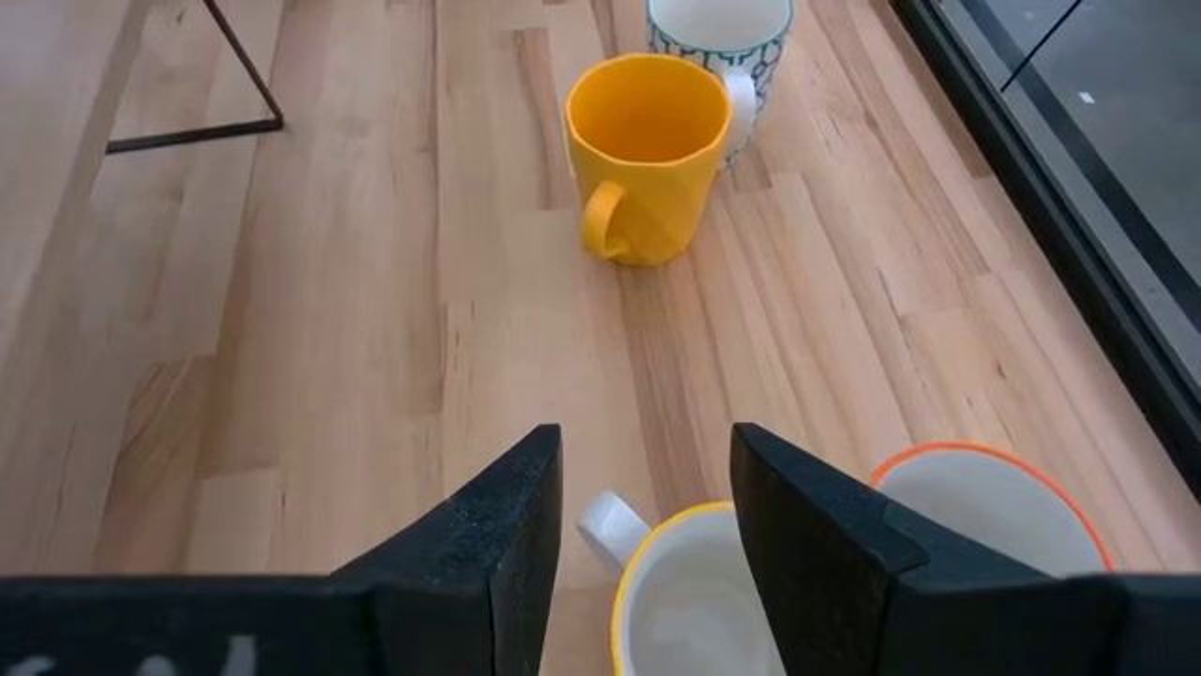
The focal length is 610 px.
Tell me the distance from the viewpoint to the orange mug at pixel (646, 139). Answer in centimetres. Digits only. 38
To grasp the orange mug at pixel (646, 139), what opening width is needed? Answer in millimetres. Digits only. 82
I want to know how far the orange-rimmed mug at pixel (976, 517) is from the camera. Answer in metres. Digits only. 0.23
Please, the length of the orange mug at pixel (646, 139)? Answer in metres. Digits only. 0.12
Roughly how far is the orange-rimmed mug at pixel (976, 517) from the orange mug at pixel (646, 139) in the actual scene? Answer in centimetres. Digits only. 27
